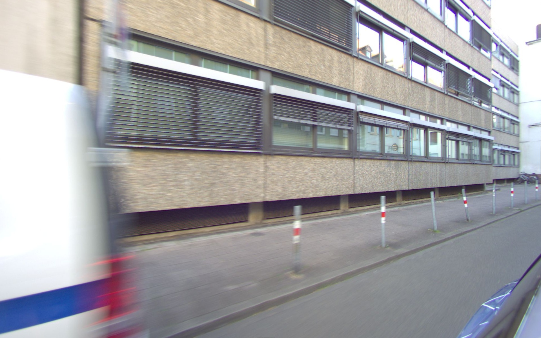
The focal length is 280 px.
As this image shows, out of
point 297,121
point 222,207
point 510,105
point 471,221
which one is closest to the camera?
point 222,207

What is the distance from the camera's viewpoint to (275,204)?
7.25 metres

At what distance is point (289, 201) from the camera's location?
7.47 meters

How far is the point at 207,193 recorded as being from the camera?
568 centimetres

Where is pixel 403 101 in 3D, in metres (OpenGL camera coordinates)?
(5.22, 2.37, -10.72)

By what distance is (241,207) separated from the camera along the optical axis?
660cm

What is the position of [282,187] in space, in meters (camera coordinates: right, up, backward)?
(0.39, -0.52, -6.86)

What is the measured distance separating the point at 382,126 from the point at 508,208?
5589mm

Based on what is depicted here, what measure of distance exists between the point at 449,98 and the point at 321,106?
8.81m

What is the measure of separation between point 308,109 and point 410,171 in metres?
5.82

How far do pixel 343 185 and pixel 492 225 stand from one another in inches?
155

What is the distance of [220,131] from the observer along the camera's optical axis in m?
6.07

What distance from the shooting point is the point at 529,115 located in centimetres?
2862

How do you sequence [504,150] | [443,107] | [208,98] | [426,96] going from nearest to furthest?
[208,98]
[426,96]
[443,107]
[504,150]

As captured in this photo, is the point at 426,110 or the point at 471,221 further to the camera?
the point at 426,110

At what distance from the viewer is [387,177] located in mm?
9714

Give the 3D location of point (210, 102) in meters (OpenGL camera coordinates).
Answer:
(-1.16, 1.24, -5.71)

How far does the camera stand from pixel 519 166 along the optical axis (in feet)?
91.1

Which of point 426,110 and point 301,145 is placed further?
point 426,110

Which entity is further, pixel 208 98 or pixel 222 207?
pixel 222 207

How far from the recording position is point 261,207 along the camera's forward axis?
6930 millimetres

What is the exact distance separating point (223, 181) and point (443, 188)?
474 inches

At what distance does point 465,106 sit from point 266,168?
12847 millimetres
